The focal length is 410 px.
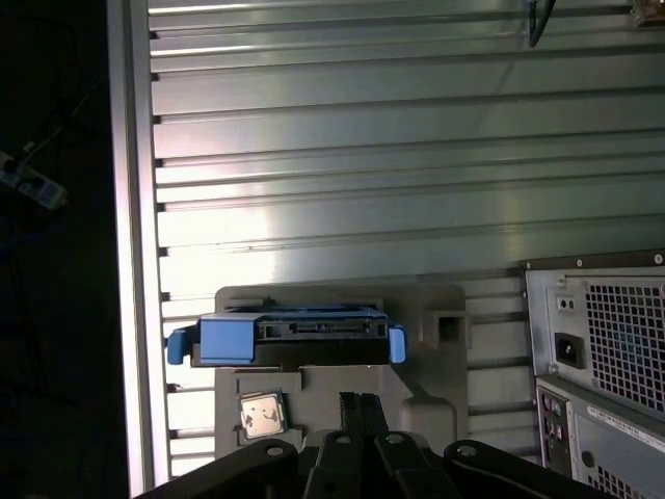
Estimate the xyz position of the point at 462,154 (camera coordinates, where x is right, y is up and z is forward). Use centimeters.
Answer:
(11.8, 9.1, 37.2)

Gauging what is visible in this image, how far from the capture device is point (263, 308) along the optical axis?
0.340 meters

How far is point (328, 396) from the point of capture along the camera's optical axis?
351 mm

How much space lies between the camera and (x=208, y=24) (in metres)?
0.373

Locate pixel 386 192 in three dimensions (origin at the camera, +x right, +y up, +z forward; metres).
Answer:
(0.048, 0.056, 0.369)

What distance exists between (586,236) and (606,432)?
17.7 cm

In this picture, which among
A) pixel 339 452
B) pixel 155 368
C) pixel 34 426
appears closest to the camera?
pixel 339 452

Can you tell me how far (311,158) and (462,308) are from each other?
0.620 feet

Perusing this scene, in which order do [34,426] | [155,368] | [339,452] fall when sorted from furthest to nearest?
[34,426] → [155,368] → [339,452]

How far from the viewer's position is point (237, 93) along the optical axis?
14.57 inches

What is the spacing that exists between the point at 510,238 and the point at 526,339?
91 millimetres

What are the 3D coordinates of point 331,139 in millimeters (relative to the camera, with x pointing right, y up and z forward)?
(-1, 104, 370)

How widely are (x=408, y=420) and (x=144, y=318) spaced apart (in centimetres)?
25.4

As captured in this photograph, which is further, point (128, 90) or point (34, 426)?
point (34, 426)

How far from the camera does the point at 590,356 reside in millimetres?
298

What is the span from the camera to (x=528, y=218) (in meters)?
0.370

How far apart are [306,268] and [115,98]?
0.752 ft

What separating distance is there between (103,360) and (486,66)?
1.183 metres

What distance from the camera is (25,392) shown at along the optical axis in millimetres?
1119

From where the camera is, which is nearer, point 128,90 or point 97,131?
point 128,90

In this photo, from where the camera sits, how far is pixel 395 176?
36.9cm

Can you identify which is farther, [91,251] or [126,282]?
[91,251]

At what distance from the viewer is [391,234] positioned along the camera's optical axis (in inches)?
14.48
